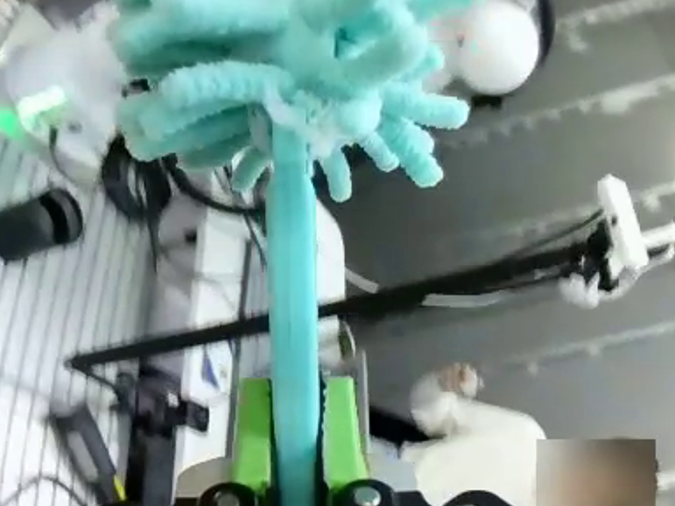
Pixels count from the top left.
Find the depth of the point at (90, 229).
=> 98.9 centimeters
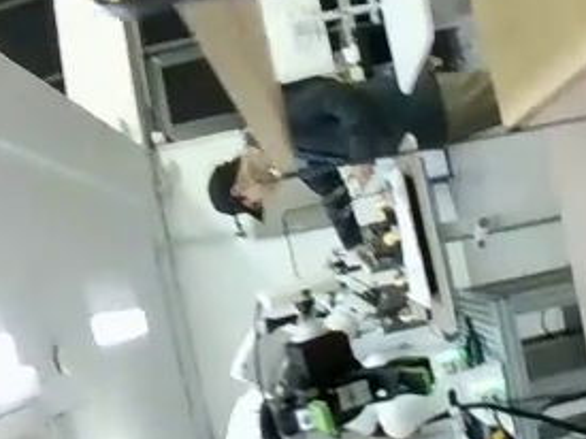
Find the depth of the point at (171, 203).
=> 585.3 centimeters
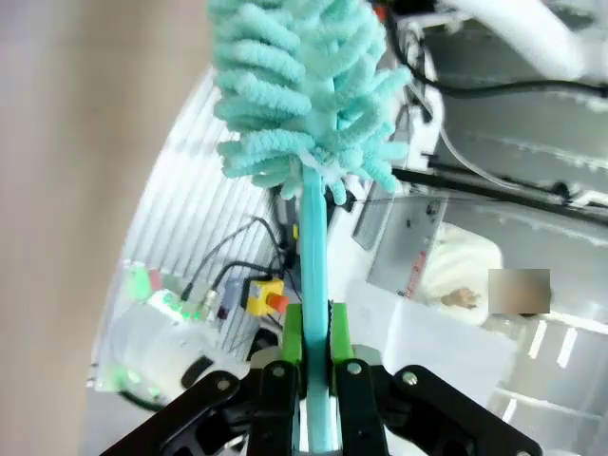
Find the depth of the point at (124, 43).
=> 28.9 centimeters
